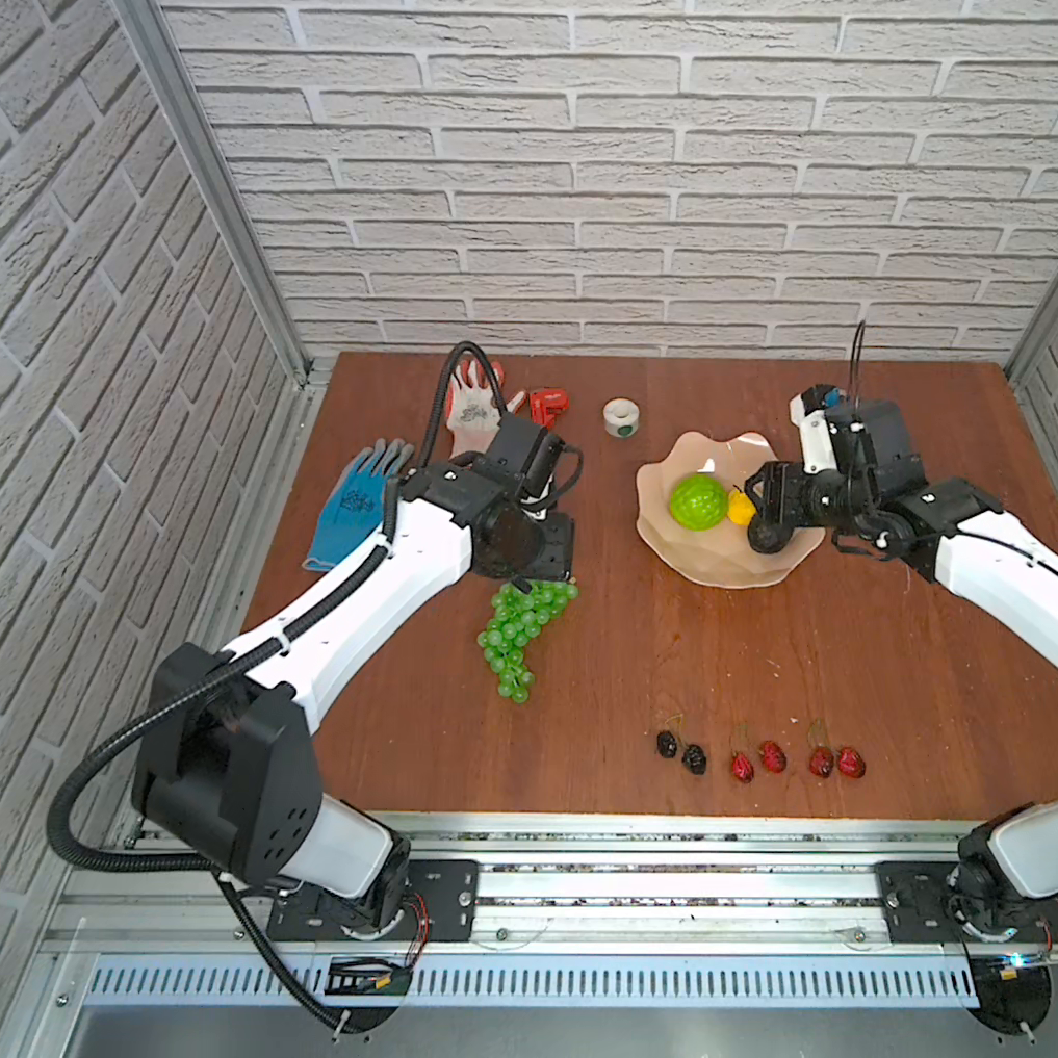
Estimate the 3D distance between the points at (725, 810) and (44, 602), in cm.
71.4
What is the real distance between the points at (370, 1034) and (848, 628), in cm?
65.6
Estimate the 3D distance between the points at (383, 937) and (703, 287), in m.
0.92
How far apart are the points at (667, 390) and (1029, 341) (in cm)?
59.2
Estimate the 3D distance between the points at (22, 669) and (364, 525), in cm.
39.7
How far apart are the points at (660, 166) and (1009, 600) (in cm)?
71.8
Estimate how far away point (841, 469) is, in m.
0.69
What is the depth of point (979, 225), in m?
1.09
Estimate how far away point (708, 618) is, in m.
0.96
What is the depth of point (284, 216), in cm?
106.8
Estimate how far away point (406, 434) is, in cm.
113.7
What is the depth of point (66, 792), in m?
0.39
